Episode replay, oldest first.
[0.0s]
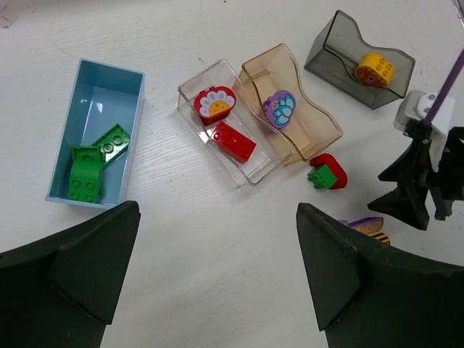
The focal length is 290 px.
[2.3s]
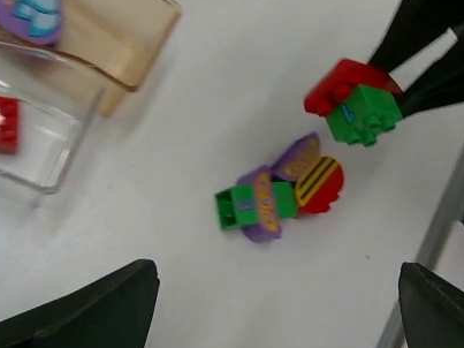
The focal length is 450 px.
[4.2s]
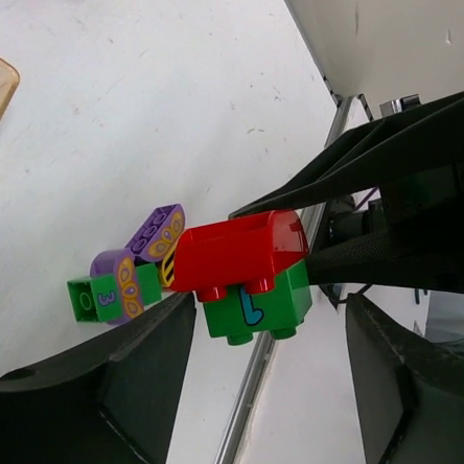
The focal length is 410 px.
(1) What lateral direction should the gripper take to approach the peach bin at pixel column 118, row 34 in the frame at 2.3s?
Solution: left
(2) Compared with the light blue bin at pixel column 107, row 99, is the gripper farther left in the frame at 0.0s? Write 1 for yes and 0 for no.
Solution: 0
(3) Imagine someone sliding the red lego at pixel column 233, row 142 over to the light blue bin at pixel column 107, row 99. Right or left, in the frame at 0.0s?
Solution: left
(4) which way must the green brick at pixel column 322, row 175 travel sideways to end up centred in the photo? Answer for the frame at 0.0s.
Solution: left
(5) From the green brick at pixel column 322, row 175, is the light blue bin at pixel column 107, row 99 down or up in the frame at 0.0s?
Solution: up
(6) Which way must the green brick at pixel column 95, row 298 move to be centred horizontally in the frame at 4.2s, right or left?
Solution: right
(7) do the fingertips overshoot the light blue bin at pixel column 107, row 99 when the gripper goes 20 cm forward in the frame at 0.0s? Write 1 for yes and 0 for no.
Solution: 0
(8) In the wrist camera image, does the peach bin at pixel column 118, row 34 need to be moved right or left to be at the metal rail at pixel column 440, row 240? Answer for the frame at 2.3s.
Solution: right
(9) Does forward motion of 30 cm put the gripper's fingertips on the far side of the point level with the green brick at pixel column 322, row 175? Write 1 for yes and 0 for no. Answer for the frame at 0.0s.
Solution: 1
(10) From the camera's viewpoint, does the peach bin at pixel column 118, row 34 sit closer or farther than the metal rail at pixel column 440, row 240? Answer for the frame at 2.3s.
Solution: closer
